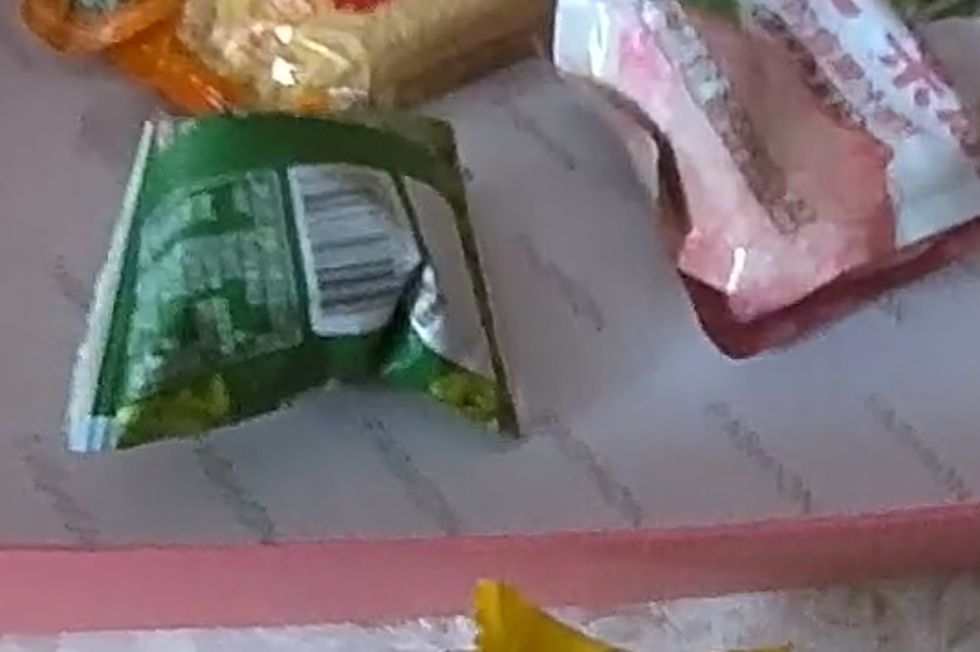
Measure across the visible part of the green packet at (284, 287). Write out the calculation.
Physical size ≈ 3.9 cm
Edges: (277, 112), (290, 404)
Size in pixels = sqrt((290 - 277)^2 + (404 - 112)^2) = 292 px
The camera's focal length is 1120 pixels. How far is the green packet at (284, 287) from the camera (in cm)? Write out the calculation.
Distance = focal length * physical size / size in pixels = 1120 * 3.9 / 292 = 15.0 cm
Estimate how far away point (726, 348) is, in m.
0.174
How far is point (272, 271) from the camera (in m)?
0.135
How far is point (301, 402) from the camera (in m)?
0.163
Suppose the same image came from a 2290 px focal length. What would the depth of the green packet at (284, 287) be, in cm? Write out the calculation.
Distance = focal length * physical size / size in pixels = 2290 * 3.9 / 292 = 30.6 cm
